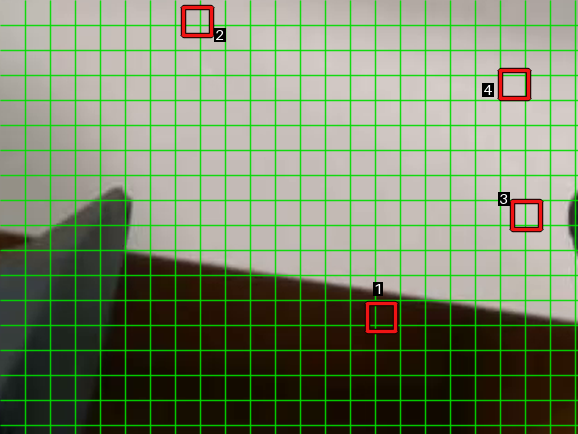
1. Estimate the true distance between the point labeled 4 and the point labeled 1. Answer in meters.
0.369
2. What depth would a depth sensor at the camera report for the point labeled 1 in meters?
0.643
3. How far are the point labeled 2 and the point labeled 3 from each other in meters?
0.162
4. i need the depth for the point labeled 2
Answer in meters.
0.288
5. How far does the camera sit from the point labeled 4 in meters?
0.293
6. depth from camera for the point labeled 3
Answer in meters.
0.309
